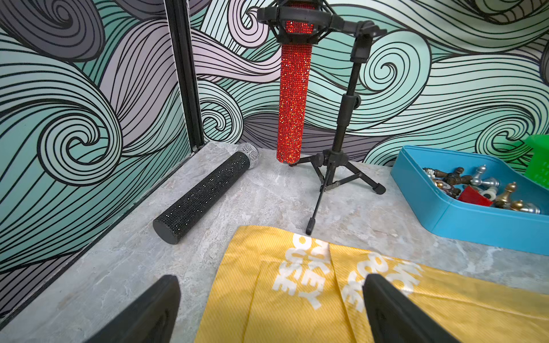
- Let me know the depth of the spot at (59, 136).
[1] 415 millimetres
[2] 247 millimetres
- 2
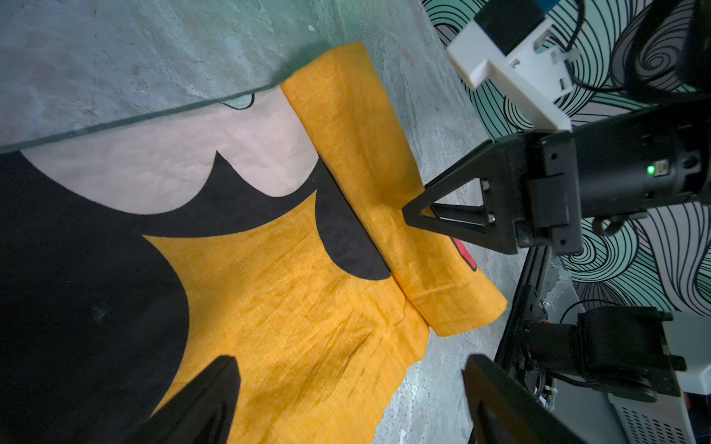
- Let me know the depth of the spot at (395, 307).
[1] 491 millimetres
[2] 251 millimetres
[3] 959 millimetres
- 2
